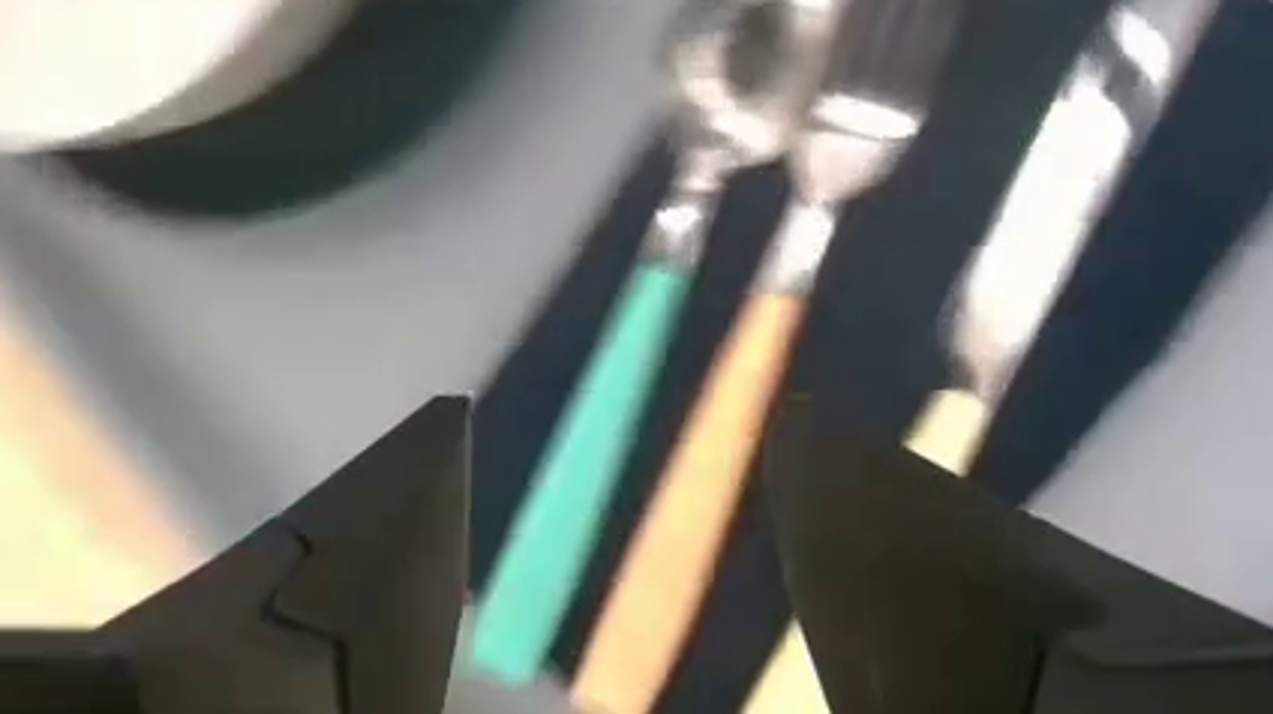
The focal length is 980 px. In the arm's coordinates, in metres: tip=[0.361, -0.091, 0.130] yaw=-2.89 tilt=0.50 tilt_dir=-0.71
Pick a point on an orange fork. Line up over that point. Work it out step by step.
Orange fork: at (782, 319)
Where the gripper would land: (730, 371)
Offset right in the picture ~ 0.011 m
Offset up in the picture ~ 0.012 m
Picture right, in the arm's axes = (cos(yaw), sin(yaw)) = (cos(-2.89), sin(-2.89)) = (-0.969, -0.249)
Picture up, in the arm's axes = (-sin(yaw), cos(yaw)) = (0.249, -0.969)
Move = offset right * picture right + offset up * picture up = 0.011 * (-0.969, -0.249) + 0.012 * (0.249, -0.969) = (-0.008, -0.014) m
Target = tip + move = (0.361, -0.091) + (-0.008, -0.014) = (0.353, -0.105) m
Length of the move = sqrt((-0.008)**2 + (-0.014)**2) = 0.016 m
Lined up to begin with (within 0.02 m)? 0.016 < 0.02, so yes
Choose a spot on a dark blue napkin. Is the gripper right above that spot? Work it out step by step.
Dark blue napkin: at (1259, 124)
Where the gripper would land: (730, 371)
Offset right in the picture ~ 0.107 m
Offset up in the picture ~ 0.052 m
Picture right, in the arm's axes = (cos(yaw), sin(yaw)) = (cos(-2.89), sin(-2.89)) = (-0.969, -0.249)
Picture up, in the arm's axes = (-sin(yaw), cos(yaw)) = (0.249, -0.969)
Move = offset right * picture right + offset up * picture up = 0.107 * (-0.969, -0.249) + 0.052 * (0.249, -0.969) = (-0.091, -0.077) m
Target = tip + move = (0.361, -0.091) + (-0.091, -0.077) = (0.270, -0.168) m
Length of the move = sqrt((-0.091)**2 + (-0.077)**2) = 0.119 m
Lined up (within 0.02 m)? 0.119 >= 0.02, so no
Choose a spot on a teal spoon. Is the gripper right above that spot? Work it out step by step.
Teal spoon: at (659, 274)
Where the gripper would land: (730, 371)
Offset right in the picture ~ -0.018 m
Offset up in the picture ~ 0.022 m
Picture right, in the arm's axes = (cos(yaw), sin(yaw)) = (cos(-2.89), sin(-2.89)) = (-0.969, -0.249)
Picture up, in the arm's axes = (-sin(yaw), cos(yaw)) = (0.249, -0.969)
Move = offset right * picture right + offset up * picture up = -0.018 * (-0.969, -0.249) + 0.022 * (0.249, -0.969) = (0.023, -0.017) m
Target = tip + move = (0.361, -0.091) + (0.023, -0.017) = (0.384, -0.108) m
Length of the move = sqrt(0.023**2 + (-0.017)**2) = 0.029 m
Lined up (within 0.02 m)? 0.029 >= 0.02, so no
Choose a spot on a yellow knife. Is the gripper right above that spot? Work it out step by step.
Yellow knife: at (1004, 319)
Where the gripper would land: (730, 371)
Offset right in the picture ~ 0.058 m
Offset up in the picture ~ 0.012 m
Picture right, in the arm's axes = (cos(yaw), sin(yaw)) = (cos(-2.89), sin(-2.89)) = (-0.969, -0.249)
Picture up, in the arm's axes = (-sin(yaw), cos(yaw)) = (0.249, -0.969)
Move = offset right * picture right + offset up * picture up = 0.058 * (-0.969, -0.249) + 0.012 * (0.249, -0.969) = (-0.053, -0.026) m
Target = tip + move = (0.361, -0.091) + (-0.053, -0.026) = (0.308, -0.117) m
Length of the move = sqrt((-0.053)**2 + (-0.026)**2) = 0.059 m
Lined up (within 0.02 m)? 0.059 >= 0.02, so no
